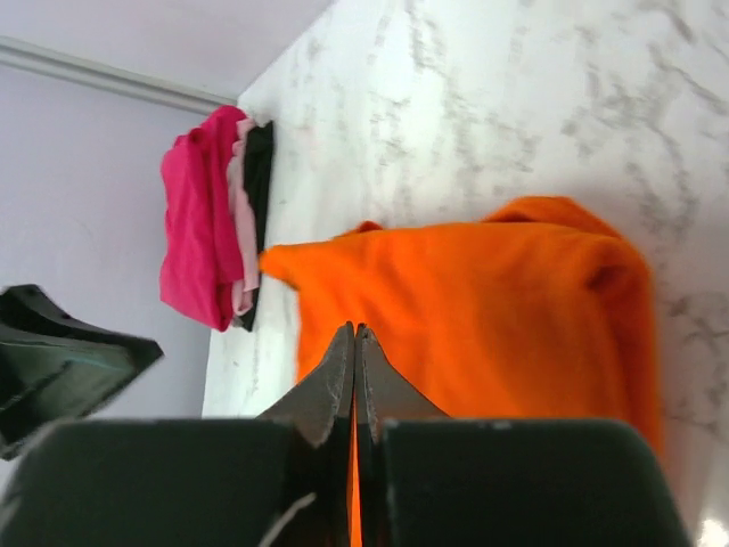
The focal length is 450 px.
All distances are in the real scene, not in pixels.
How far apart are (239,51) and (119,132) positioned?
0.885 feet

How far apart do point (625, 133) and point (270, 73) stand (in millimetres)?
482

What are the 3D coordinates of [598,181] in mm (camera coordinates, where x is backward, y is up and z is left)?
(-152, 32, -81)

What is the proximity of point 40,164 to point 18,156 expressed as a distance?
0.026 metres

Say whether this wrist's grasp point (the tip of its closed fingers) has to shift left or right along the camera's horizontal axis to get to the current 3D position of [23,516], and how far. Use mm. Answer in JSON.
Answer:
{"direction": "left", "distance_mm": 21}

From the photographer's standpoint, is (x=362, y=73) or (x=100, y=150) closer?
(x=362, y=73)

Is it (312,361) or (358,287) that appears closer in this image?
(358,287)

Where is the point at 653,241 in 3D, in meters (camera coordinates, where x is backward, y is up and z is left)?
(-0.135, 0.010, -0.089)

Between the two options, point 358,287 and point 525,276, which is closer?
point 525,276

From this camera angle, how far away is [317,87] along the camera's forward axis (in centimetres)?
39.9

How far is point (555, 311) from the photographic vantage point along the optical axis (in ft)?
0.420

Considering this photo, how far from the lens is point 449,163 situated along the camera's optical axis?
225 mm

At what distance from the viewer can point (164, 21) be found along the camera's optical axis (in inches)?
18.20

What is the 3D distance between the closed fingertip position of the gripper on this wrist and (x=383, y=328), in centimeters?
6.2

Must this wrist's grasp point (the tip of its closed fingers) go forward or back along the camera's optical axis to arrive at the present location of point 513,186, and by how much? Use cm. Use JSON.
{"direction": "forward", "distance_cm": 3.7}

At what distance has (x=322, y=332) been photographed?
0.263m

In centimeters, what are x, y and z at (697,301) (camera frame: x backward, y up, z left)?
(-12.3, -0.7, -9.4)

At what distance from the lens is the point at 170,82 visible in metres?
0.659

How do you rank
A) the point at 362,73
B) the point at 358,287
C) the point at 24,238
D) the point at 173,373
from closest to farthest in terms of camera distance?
the point at 358,287 < the point at 362,73 < the point at 24,238 < the point at 173,373

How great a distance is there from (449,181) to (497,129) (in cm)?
3.6

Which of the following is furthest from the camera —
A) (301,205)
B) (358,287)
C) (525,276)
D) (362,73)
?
(301,205)

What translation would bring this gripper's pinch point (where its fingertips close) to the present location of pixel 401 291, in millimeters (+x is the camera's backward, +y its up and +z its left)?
(-48, 13, -19)

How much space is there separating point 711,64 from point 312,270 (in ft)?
0.582

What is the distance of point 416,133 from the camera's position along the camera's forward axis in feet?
0.832

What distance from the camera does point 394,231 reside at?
20.0 centimetres

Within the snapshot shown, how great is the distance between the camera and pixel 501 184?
0.192m

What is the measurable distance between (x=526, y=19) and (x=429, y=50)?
0.071 m
